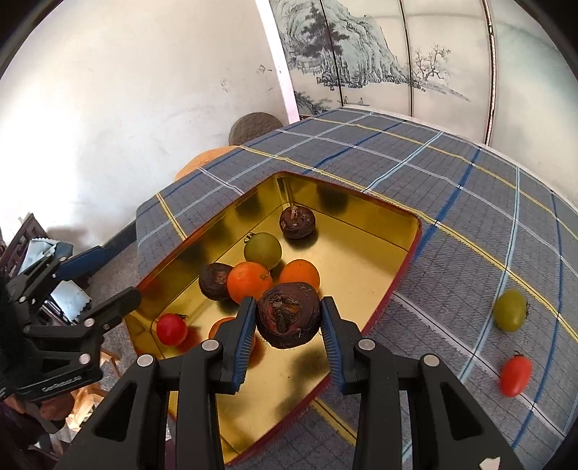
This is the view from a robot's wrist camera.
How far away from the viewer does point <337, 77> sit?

106.7cm

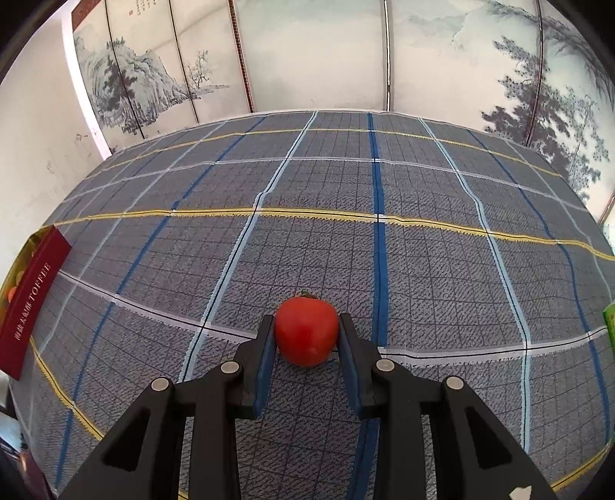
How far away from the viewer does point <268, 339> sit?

9.8cm

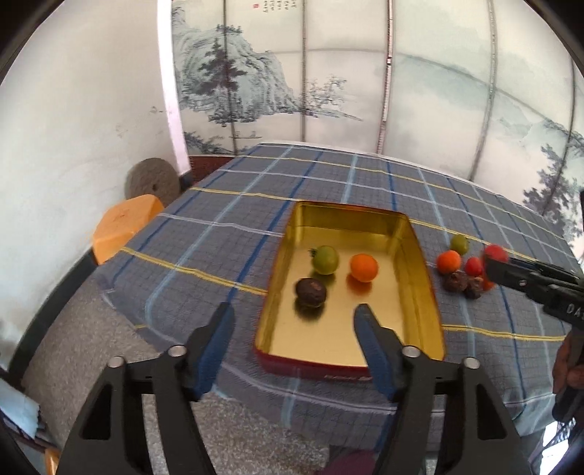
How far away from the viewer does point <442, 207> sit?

42.6cm

